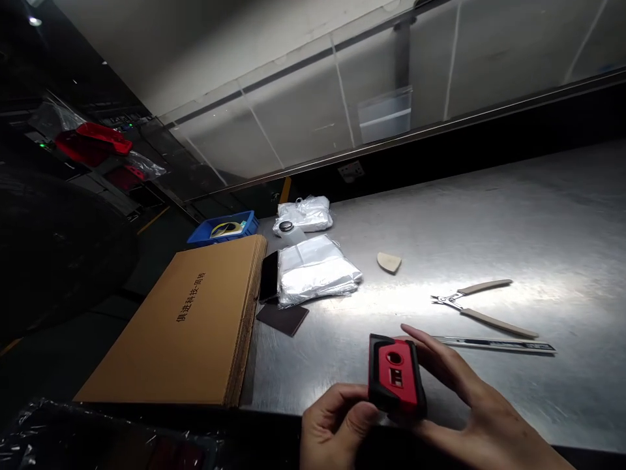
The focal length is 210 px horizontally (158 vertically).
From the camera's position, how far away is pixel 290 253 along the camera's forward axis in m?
0.55

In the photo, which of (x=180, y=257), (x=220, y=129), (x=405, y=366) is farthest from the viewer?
(x=180, y=257)

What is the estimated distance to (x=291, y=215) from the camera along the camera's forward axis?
671mm

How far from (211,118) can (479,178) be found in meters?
0.80

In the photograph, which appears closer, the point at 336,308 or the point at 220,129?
the point at 336,308

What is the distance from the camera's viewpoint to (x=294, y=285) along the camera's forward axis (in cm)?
45.5

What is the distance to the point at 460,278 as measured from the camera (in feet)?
1.41

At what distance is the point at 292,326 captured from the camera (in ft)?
1.34

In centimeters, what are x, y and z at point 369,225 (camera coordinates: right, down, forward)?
(15.4, -3.6, 61.4)

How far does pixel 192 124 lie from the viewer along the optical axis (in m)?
0.54

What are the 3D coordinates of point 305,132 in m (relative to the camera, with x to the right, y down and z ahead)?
(-0.025, -0.373, 0.574)

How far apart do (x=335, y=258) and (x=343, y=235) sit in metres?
0.12

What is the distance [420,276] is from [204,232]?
2.360ft

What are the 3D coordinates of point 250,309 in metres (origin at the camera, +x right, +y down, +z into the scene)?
(-0.141, 0.222, 0.442)

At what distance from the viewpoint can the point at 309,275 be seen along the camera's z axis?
1.543 ft

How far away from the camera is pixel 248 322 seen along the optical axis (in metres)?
0.41

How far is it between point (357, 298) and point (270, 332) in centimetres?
20.2

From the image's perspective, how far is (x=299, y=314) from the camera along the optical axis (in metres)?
0.42

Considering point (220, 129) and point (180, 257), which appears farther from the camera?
point (180, 257)

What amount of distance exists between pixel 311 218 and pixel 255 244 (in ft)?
0.66

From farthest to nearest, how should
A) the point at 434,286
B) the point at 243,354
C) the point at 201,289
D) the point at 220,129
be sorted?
the point at 220,129 → the point at 201,289 → the point at 434,286 → the point at 243,354

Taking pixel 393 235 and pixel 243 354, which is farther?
pixel 393 235

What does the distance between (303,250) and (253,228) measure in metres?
0.28
